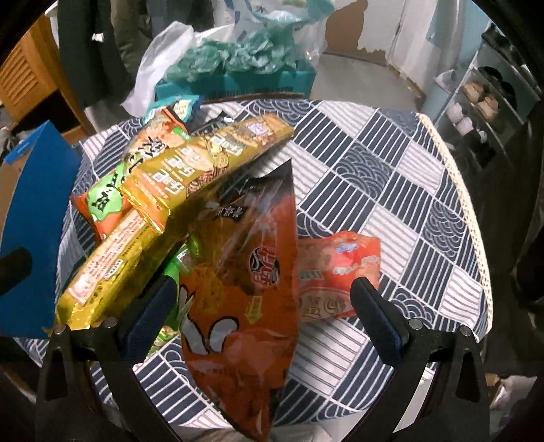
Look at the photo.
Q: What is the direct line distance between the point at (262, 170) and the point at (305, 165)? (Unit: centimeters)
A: 5.4 centimeters
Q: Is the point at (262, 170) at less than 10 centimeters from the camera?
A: No
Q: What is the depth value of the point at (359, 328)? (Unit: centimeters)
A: 17.3 centimeters
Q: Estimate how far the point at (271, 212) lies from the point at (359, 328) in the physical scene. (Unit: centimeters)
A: 15.9 centimeters
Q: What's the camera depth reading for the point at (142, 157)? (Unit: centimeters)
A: 15.3 centimeters
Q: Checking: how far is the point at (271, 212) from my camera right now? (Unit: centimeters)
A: 10.6 centimeters
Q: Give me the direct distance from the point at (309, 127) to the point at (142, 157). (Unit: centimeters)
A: 21.5 centimeters
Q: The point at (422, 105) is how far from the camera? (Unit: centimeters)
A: 93.4 centimeters
